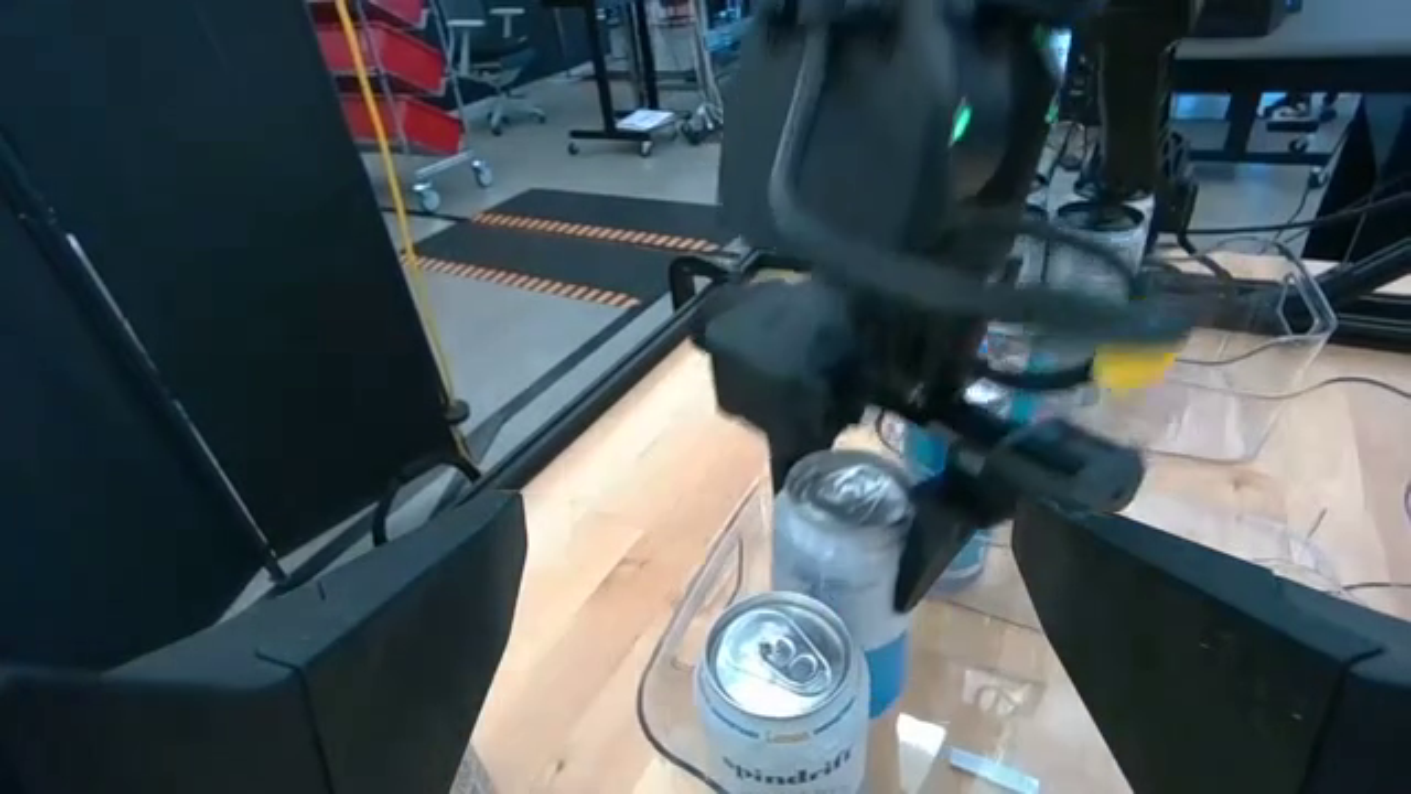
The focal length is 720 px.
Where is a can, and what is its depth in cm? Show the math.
Location: (781, 671)
Edges: (695, 693), (865, 693)
Size in the image = 865 - 695 = 170 px
Real size ≈ 6.1 cm
Distance from the camera = focal length · real size / size in the image = 720 · 6.1 / 170 = 25.8 cm
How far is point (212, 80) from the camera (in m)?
1.484
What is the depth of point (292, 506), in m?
1.714
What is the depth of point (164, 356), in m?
1.513
